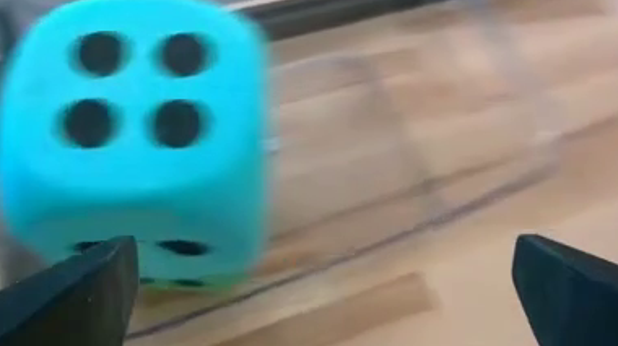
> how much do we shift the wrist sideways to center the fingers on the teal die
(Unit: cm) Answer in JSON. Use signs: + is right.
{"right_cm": -6}
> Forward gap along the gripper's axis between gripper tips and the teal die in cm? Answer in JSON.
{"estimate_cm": 6}
